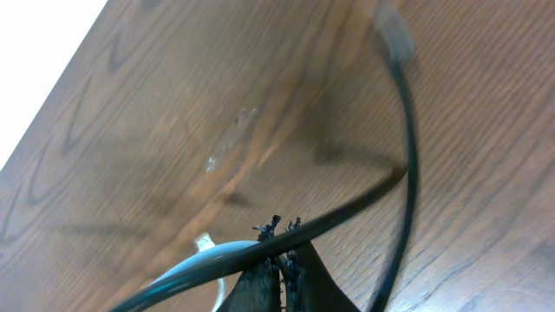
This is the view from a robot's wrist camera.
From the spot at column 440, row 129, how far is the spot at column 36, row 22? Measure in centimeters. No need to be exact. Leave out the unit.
49
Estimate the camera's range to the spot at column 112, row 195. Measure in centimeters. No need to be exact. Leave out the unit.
34
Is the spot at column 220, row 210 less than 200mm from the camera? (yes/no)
no
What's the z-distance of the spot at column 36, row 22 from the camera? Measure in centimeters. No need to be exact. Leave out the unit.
37
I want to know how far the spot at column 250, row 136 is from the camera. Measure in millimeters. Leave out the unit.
272
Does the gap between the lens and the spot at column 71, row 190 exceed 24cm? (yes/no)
yes
